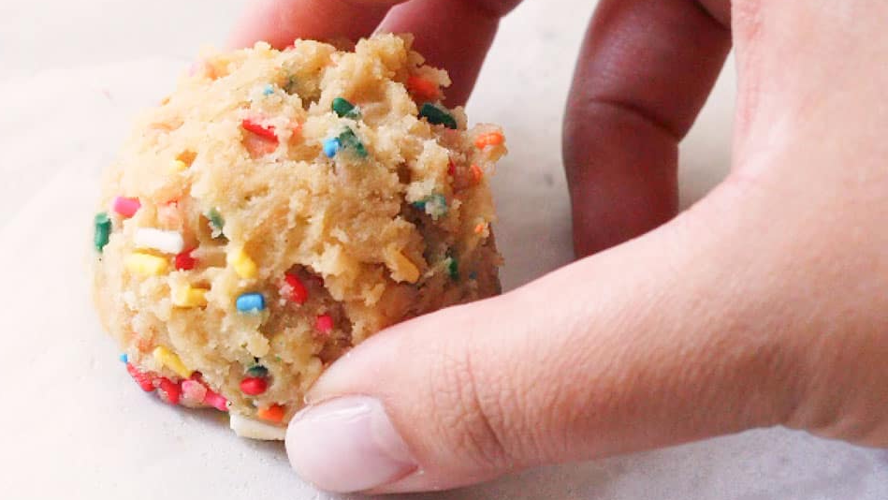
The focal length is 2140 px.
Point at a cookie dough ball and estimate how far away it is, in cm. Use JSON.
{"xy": [288, 220], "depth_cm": 21.7}
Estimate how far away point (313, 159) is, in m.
0.219
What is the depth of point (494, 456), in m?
0.202
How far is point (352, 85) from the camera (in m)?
0.225
